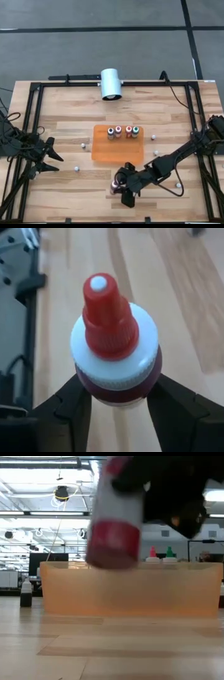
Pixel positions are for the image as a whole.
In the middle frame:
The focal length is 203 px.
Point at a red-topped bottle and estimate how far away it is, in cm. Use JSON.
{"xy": [113, 346], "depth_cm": 6.2}
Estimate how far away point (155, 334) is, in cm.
7.1
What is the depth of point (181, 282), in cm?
22.0
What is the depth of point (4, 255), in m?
2.20
